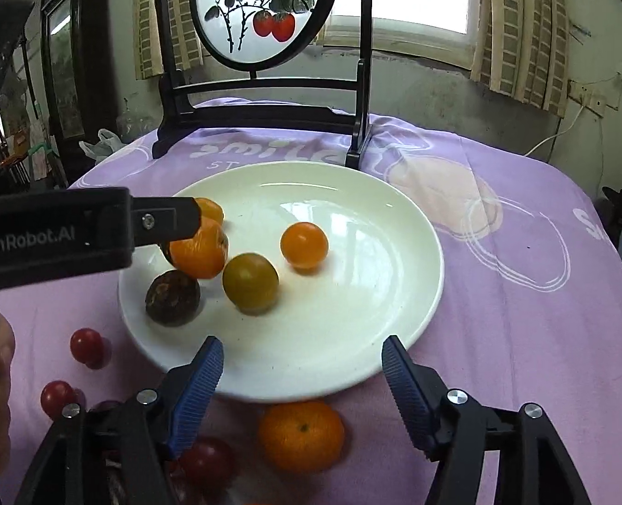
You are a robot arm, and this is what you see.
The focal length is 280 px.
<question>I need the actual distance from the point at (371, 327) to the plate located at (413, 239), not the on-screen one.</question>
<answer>0.088 m or so.</answer>
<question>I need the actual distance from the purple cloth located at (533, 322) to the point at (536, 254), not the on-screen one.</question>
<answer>0.095 m or so.</answer>
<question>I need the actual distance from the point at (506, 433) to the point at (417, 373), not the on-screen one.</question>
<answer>0.040 m or so.</answer>
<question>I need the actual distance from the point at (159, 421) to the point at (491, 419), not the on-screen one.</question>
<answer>0.102 m or so.</answer>
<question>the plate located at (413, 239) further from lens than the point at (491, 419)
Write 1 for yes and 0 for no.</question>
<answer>1</answer>
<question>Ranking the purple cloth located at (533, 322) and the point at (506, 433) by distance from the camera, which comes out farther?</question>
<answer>It's the purple cloth located at (533, 322).</answer>
